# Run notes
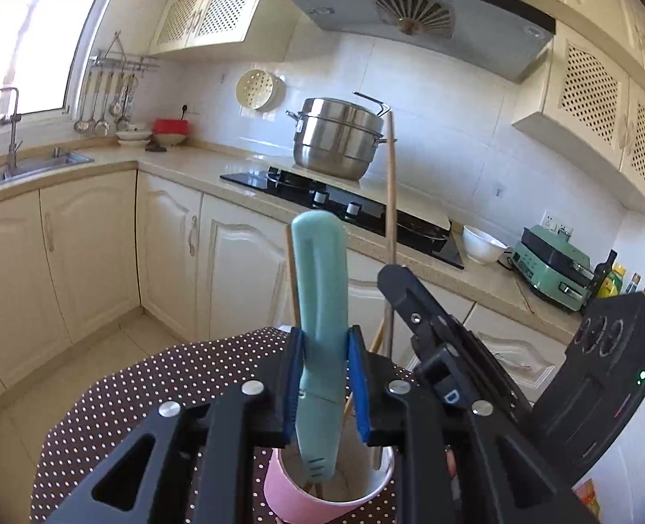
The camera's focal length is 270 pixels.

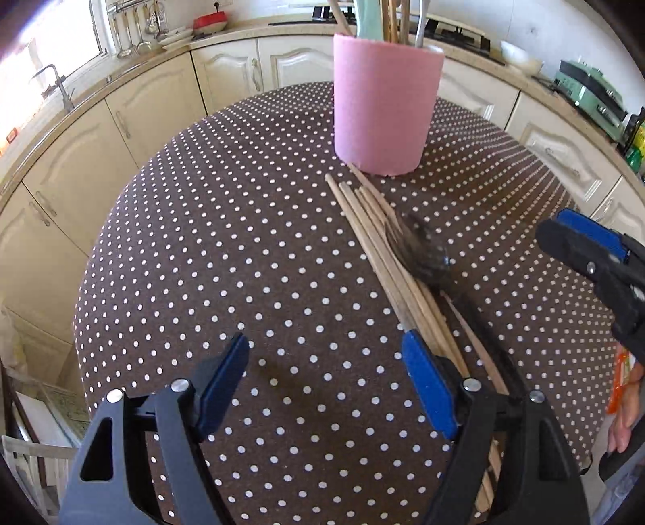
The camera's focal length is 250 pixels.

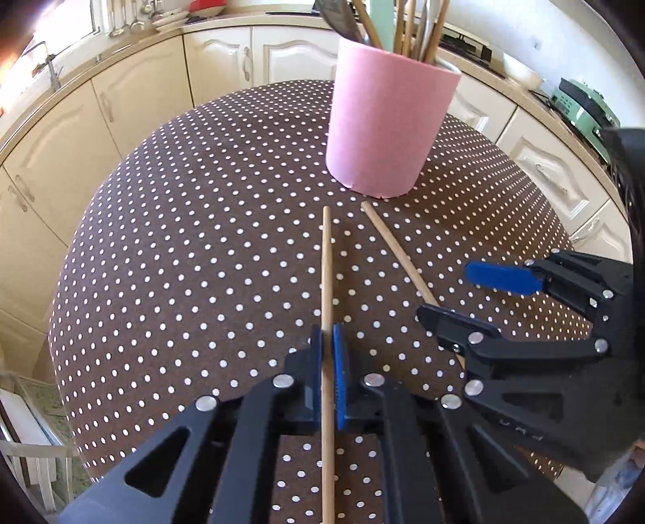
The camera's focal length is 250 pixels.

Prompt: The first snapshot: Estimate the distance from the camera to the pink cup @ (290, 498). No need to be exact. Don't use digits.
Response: thirteen centimetres

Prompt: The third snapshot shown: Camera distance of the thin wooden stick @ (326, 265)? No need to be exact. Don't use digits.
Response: fourteen centimetres

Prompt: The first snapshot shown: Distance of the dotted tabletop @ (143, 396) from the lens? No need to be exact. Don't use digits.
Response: twenty-three centimetres

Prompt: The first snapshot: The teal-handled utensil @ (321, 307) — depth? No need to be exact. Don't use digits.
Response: thirteen centimetres

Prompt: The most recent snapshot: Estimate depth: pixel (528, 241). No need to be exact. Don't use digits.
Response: nineteen centimetres

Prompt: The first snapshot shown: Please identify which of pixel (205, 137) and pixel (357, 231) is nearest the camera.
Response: pixel (357, 231)

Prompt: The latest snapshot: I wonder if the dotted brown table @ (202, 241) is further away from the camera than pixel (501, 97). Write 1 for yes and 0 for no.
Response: 0

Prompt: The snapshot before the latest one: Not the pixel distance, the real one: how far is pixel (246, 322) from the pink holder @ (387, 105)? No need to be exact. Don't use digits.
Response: seventeen centimetres

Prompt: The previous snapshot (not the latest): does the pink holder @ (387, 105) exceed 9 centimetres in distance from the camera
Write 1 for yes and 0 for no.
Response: 1

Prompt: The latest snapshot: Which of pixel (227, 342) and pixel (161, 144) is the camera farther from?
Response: pixel (161, 144)

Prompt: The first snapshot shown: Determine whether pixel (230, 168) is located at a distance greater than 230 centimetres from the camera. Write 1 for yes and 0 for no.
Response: 0

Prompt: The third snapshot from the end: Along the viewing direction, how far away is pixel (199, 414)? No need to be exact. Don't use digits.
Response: seven centimetres

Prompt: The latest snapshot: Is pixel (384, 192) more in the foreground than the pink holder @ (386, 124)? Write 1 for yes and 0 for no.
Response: 0

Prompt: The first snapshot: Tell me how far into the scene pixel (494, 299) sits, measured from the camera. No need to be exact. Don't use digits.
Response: fifty-four centimetres

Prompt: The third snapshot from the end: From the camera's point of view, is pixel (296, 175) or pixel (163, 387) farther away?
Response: pixel (296, 175)

